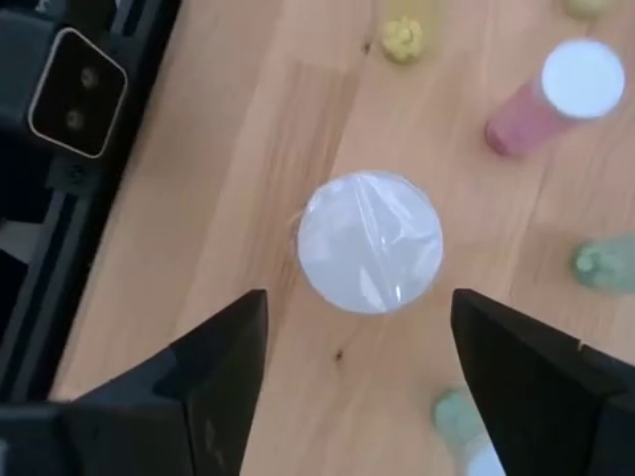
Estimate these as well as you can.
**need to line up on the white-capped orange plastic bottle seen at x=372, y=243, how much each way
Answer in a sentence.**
Jog 0.005 meters right and 0.008 meters up.

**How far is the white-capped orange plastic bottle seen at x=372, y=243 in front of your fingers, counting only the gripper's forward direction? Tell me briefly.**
Roughly 0.027 meters.

